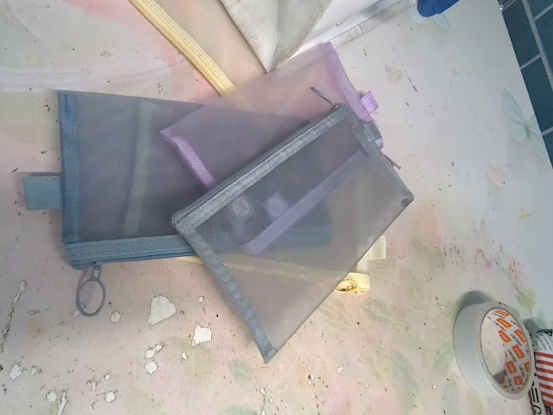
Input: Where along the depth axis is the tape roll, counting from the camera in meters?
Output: 0.355
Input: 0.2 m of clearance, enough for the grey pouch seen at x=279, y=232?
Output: Yes.
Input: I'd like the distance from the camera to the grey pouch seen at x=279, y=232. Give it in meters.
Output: 0.275
